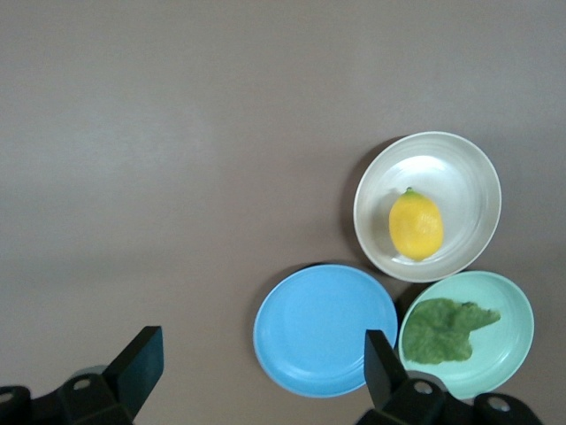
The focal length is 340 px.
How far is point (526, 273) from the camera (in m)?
0.496
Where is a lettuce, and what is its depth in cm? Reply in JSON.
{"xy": [444, 329], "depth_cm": 49.4}
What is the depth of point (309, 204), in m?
0.458
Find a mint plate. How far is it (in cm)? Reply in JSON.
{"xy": [514, 341], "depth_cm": 49.9}
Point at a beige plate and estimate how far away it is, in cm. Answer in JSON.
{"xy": [465, 177], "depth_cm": 45.4}
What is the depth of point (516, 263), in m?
0.493
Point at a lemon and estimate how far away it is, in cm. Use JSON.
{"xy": [416, 224], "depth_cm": 41.0}
